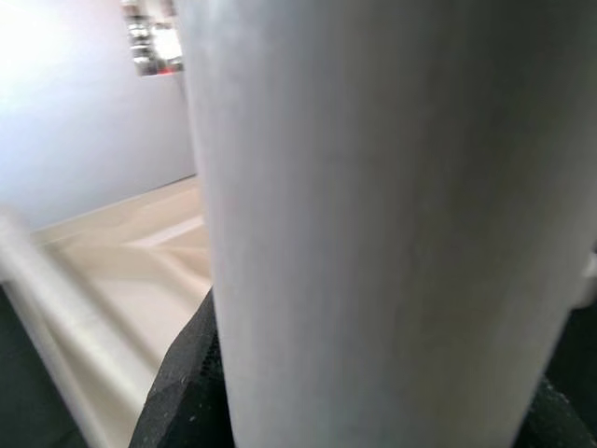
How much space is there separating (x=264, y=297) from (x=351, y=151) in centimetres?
2.5

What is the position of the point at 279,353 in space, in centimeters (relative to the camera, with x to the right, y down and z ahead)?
(-0.3, 2.1, 5.8)

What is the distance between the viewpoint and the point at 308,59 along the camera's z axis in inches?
1.67

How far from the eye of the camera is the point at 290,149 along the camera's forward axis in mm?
46

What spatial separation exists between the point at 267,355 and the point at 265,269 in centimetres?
1.5

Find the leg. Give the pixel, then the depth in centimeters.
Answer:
(374, 225), 4.7 centimeters

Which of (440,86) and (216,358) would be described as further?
(216,358)

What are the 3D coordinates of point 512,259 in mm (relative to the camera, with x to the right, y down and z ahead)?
(28, 5, 49)

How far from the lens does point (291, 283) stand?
53mm

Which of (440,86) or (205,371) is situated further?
(205,371)

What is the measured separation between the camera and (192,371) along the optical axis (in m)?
0.062

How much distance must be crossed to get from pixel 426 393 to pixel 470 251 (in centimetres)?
2.4

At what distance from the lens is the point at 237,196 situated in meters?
0.054

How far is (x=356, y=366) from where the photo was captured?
0.184 ft

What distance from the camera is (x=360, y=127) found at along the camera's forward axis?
0.142ft

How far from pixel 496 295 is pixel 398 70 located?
0.106 ft

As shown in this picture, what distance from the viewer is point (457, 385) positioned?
0.057 meters
